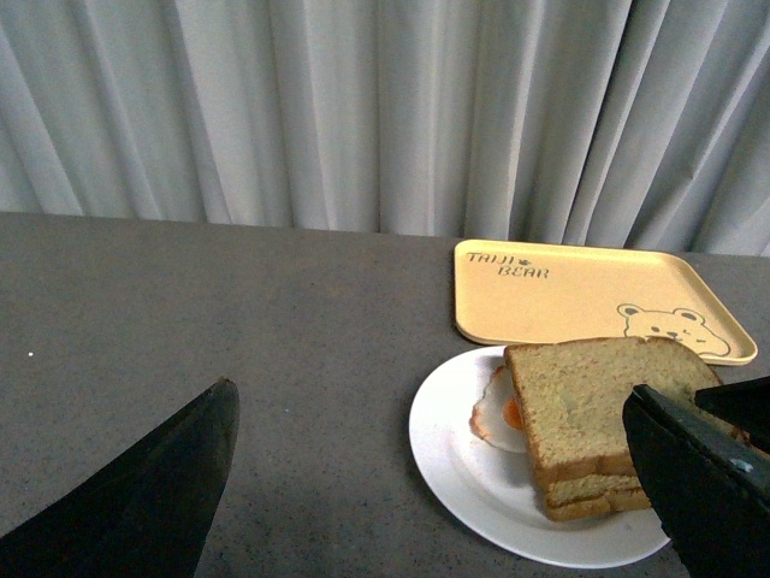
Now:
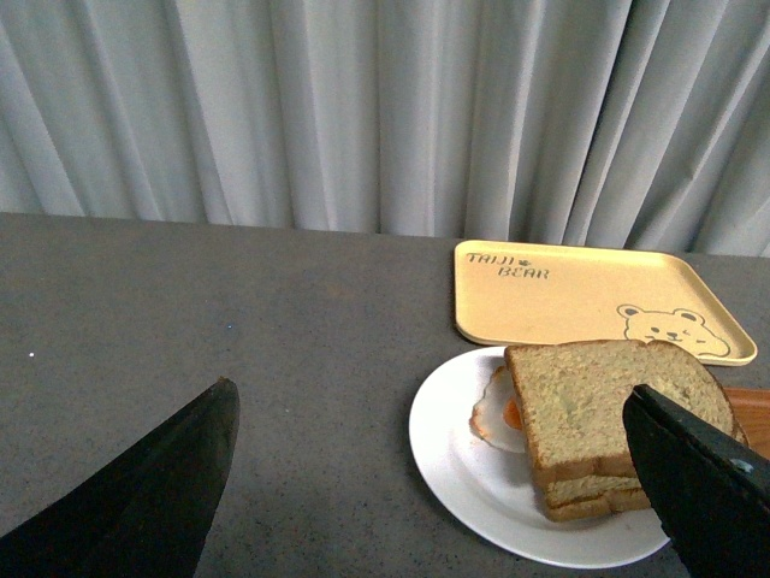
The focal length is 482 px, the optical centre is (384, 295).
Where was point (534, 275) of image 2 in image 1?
[534, 274]
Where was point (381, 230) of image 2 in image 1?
[381, 229]
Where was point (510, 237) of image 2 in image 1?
[510, 237]
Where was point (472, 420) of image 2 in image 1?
[472, 420]
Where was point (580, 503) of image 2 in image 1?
[581, 503]
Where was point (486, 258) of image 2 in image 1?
[486, 257]
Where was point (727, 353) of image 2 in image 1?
[727, 352]
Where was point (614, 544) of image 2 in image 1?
[615, 544]
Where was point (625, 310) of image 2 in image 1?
[625, 309]
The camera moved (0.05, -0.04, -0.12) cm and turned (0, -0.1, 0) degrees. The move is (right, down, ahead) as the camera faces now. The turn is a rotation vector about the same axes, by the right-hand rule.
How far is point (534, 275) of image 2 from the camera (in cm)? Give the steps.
Match in image 1: (534, 274)
Lens distortion: small
With the camera's turn undone = (534, 274) rotated by (0, 0.1, 0) degrees = (535, 274)
Parallax in x = 535 - 534 = 1 px, too small to triangulate
Depth ≈ 61.5 cm
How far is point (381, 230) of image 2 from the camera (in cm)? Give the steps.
Match in image 1: (381, 229)
Lens distortion: small
With the camera's turn undone = (381, 229) rotated by (0, 0.1, 0) degrees = (382, 229)
Parallax in x = 382 - 381 = 1 px, too small to triangulate
Depth ≈ 73.3 cm
